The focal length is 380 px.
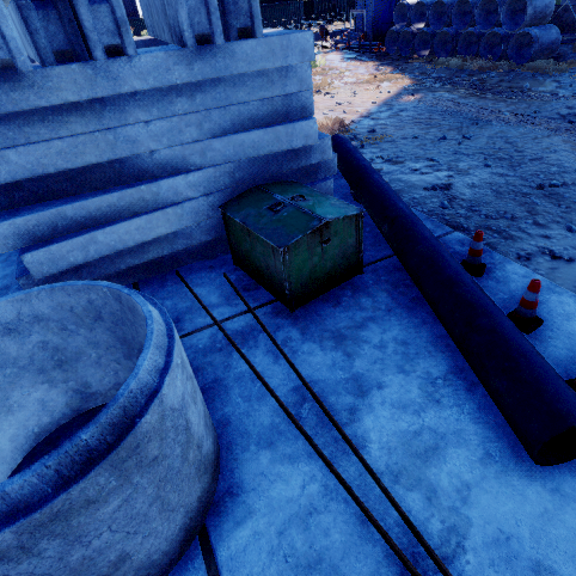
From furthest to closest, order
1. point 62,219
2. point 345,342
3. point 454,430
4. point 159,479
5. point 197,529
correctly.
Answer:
point 62,219, point 345,342, point 454,430, point 197,529, point 159,479

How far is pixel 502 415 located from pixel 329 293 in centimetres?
211

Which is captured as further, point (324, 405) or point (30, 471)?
point (324, 405)

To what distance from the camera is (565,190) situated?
5430 millimetres

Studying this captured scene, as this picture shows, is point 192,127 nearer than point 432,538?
No

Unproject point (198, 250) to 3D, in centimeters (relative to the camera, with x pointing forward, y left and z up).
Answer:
(509, 116, 50)

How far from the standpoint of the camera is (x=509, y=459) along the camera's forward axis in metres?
2.60

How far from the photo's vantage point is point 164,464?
2063 mm

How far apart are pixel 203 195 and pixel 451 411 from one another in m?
3.55

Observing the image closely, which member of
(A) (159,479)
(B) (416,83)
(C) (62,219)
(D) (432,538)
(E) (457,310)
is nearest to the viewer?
(A) (159,479)

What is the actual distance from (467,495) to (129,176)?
4.34 metres

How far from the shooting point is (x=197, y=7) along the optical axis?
363 centimetres

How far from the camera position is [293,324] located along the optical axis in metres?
3.96

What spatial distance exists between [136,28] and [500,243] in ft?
179

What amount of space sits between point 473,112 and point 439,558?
974 cm

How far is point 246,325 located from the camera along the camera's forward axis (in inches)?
159

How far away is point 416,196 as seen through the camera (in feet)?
19.5

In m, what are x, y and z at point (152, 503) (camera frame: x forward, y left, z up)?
(2.04, 0.70, -1.12)

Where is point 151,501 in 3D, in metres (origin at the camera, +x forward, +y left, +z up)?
(2.03, 0.70, -1.10)

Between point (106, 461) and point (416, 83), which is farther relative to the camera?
point (416, 83)

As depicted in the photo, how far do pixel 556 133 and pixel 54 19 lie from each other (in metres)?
8.44

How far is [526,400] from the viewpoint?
2476 millimetres

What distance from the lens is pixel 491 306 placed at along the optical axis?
10.3 feet
